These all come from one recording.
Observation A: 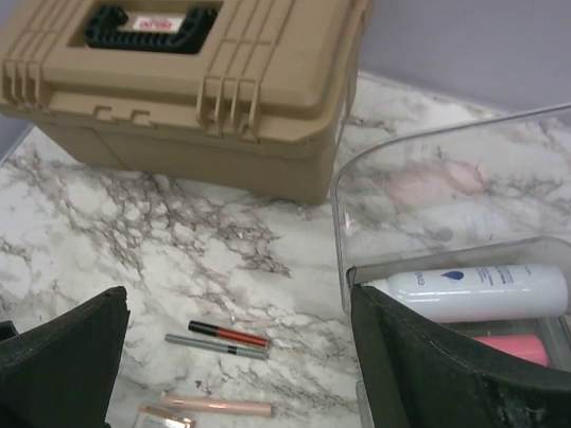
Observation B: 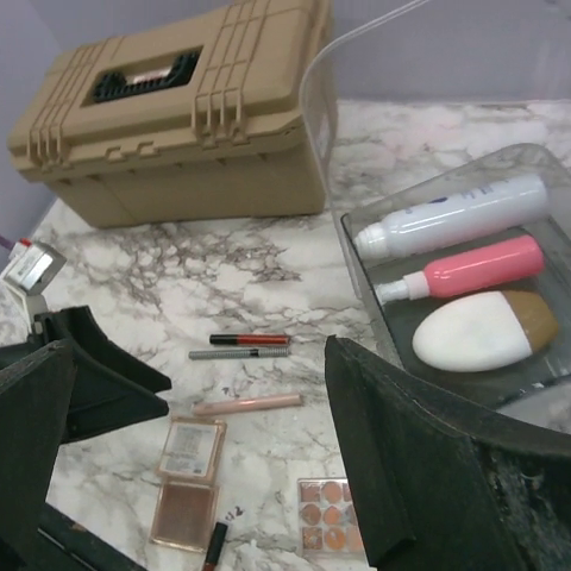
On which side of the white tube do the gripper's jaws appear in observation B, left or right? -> Left.
